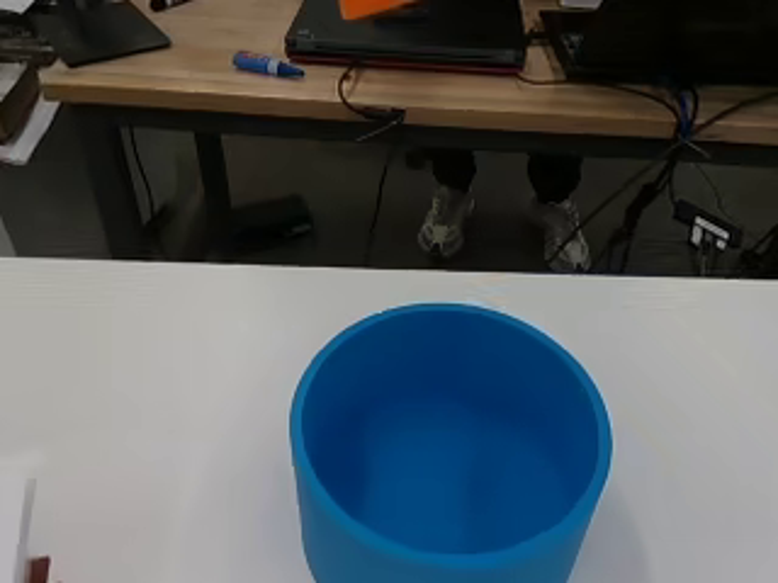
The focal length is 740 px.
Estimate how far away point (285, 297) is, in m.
0.59
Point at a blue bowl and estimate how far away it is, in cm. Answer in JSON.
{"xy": [453, 431], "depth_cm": 49.3}
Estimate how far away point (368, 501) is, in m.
0.46
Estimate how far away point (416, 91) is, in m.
1.10
